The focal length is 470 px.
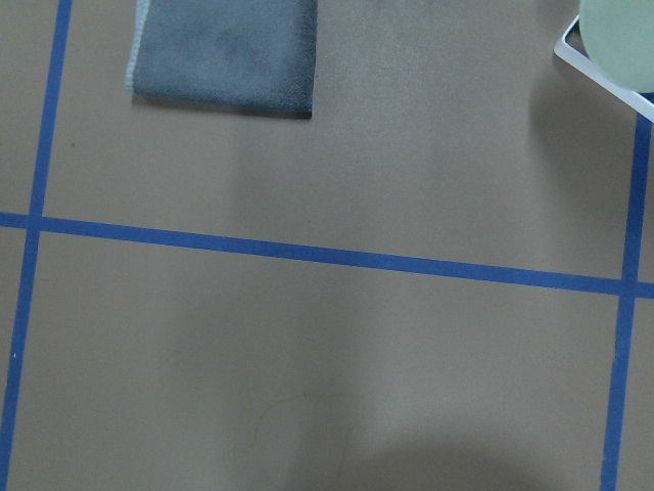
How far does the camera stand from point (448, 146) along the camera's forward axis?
1.020ft

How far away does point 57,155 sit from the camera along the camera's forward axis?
32.9 centimetres

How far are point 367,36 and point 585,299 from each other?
0.731 ft

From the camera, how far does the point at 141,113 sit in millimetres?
326

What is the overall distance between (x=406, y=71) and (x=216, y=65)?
126 millimetres

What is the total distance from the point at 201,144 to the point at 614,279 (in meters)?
0.285

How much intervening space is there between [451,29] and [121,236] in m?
0.263

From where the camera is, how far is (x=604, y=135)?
0.304 metres

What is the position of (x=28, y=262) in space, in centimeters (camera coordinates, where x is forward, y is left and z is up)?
(32.8, 20.9, -1.3)

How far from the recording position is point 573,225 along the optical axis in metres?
0.304

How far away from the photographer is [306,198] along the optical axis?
316 mm

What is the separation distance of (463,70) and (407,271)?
138mm

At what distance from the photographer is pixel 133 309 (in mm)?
322

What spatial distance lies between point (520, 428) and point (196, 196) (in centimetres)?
26.1

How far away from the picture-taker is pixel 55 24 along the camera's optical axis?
0.332 meters

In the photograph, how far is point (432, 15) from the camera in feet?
1.030

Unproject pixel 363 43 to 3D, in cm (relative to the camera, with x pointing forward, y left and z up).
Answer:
(31.7, -2.3, 13.4)

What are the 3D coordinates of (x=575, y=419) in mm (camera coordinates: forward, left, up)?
(300, -158, -112)
